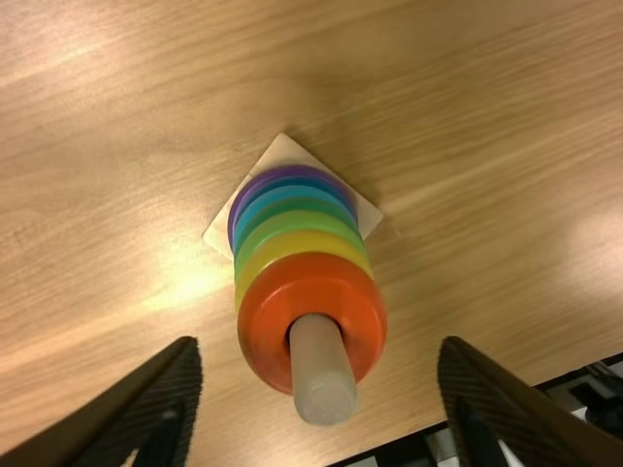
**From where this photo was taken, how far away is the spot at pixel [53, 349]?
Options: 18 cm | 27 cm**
27 cm

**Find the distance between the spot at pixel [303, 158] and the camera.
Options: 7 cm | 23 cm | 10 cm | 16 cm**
23 cm

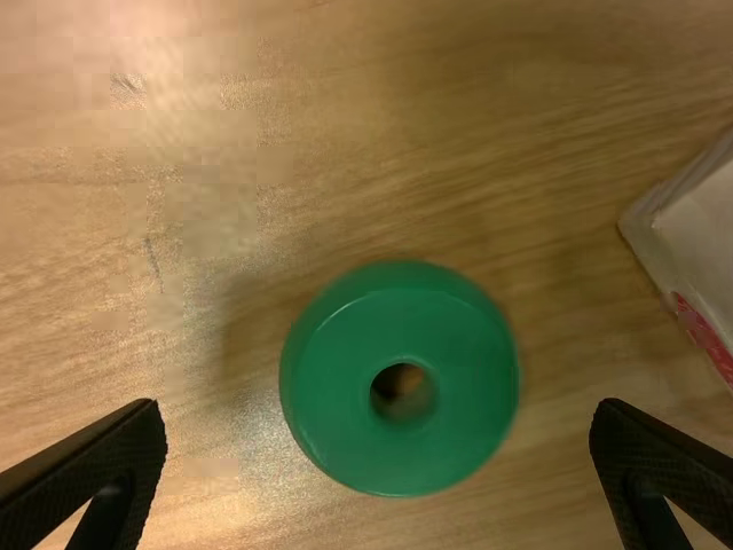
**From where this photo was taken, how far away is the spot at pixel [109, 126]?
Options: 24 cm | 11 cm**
11 cm

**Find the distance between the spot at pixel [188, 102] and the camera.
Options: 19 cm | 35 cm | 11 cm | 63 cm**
11 cm

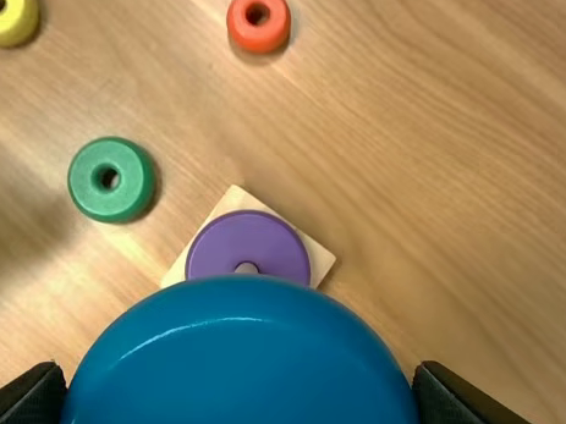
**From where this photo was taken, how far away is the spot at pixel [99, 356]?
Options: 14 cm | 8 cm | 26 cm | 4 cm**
8 cm

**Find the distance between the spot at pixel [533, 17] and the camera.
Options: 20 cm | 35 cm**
35 cm

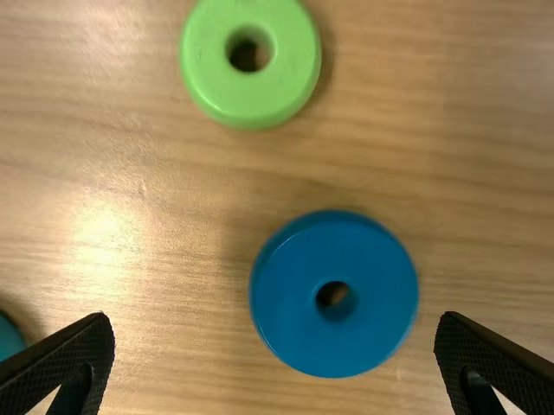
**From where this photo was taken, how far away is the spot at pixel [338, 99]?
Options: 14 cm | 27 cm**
14 cm

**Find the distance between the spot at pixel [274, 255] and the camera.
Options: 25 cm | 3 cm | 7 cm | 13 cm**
13 cm

